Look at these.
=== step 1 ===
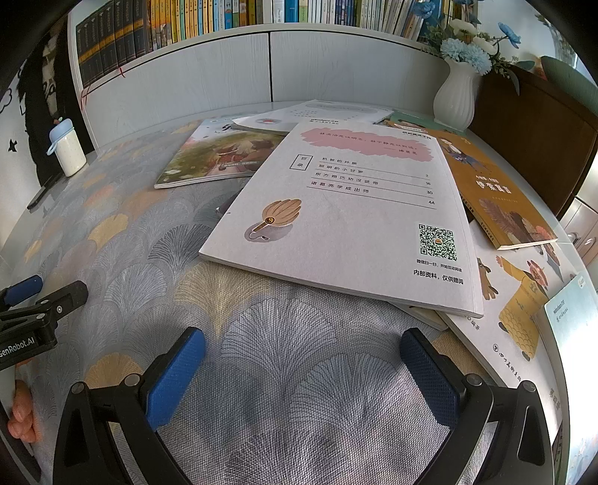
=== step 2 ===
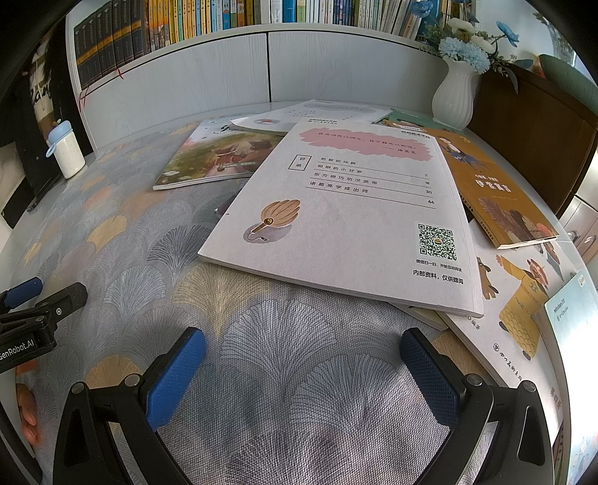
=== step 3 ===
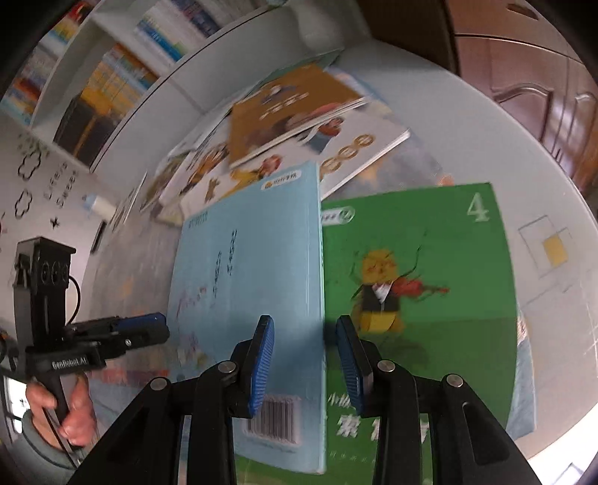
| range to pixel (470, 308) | 9 cm. |
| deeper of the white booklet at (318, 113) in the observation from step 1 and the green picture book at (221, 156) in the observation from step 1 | The white booklet. |
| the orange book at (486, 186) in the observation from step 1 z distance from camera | 17 cm. |
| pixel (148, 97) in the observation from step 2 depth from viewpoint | 32 cm. |
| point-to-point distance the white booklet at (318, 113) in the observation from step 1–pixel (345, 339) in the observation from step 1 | 31 cm. |
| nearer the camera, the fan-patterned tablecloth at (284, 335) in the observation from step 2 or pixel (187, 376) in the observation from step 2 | Pixel (187, 376) in the observation from step 2. |
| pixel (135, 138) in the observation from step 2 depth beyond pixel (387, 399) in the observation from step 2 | 25 cm. |
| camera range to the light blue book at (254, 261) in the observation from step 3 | 16 cm. |
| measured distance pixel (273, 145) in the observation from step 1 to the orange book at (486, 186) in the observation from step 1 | 23 cm. |
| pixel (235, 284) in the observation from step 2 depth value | 12 cm. |
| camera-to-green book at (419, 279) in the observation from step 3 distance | 11 cm. |
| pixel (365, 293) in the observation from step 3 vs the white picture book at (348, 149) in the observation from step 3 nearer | Pixel (365, 293) in the observation from step 3. |
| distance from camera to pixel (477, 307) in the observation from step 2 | 9 cm. |
